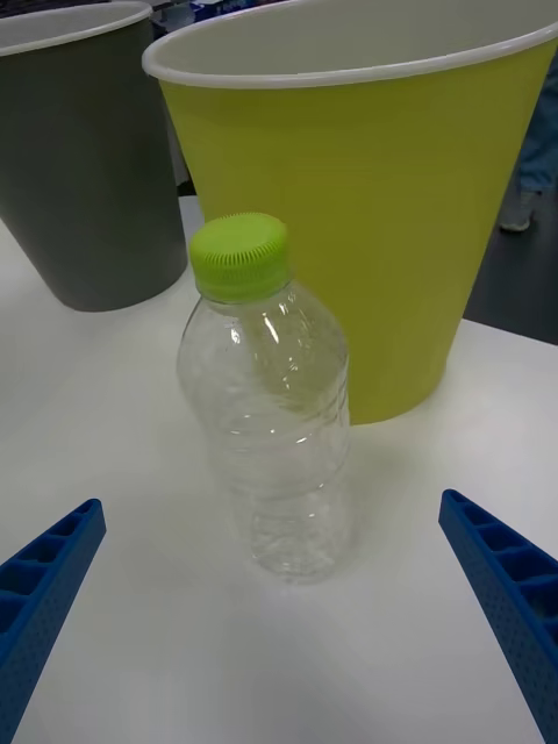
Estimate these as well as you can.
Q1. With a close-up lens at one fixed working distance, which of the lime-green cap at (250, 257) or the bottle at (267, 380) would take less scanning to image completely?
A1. the lime-green cap

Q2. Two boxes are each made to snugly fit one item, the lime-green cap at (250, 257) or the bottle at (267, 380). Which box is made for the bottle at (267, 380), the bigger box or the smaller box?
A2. the bigger box

